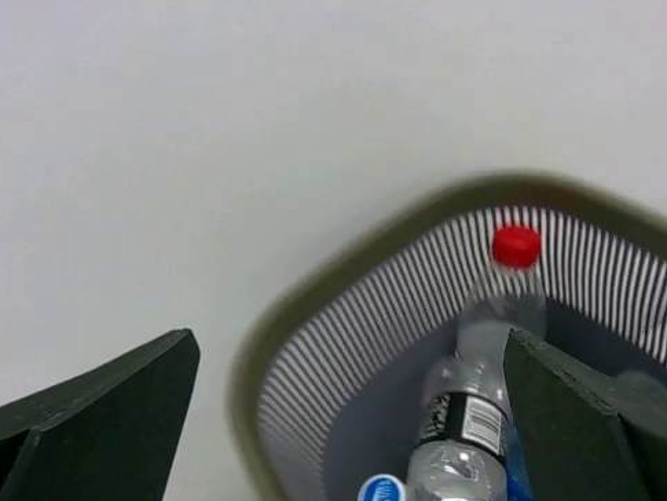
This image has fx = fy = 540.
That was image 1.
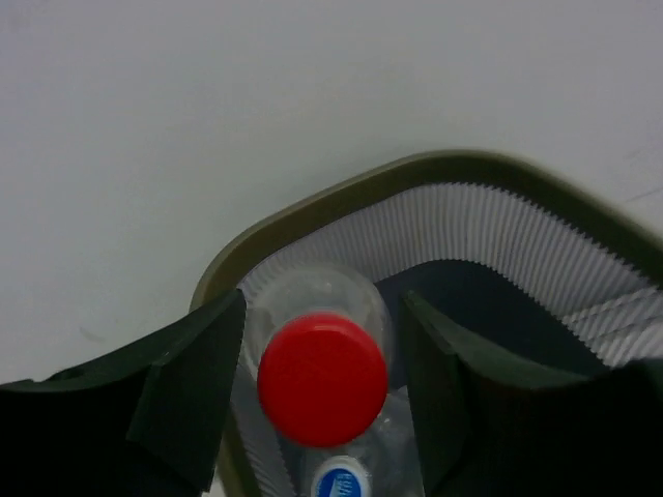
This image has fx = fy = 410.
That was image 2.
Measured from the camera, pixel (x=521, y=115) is 34 cm away.
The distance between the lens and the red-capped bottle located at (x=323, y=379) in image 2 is 12 cm.
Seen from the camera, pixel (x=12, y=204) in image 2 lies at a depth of 28 cm.
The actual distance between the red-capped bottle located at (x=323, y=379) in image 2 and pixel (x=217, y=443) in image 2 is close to 4 cm.
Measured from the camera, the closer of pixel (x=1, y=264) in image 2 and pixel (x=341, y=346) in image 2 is pixel (x=341, y=346) in image 2.
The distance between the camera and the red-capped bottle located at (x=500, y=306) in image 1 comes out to 40 cm.
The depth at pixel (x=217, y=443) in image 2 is 12 cm.
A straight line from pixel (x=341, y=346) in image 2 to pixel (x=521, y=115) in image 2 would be 31 cm long.
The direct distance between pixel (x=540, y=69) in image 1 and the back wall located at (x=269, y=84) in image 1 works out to 19 cm.
